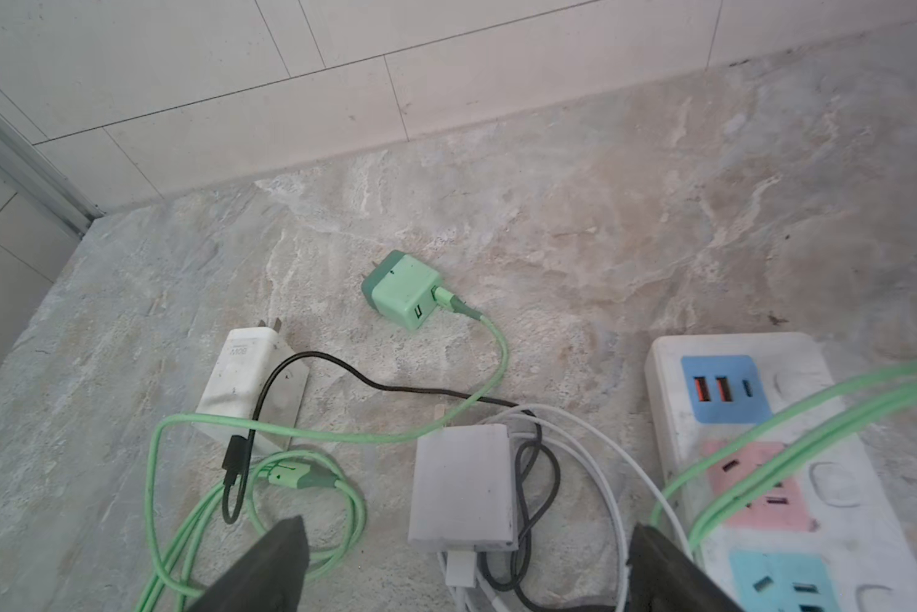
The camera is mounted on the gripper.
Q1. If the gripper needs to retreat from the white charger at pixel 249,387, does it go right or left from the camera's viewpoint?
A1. right

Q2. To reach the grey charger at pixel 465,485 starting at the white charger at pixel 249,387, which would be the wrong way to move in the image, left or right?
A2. left

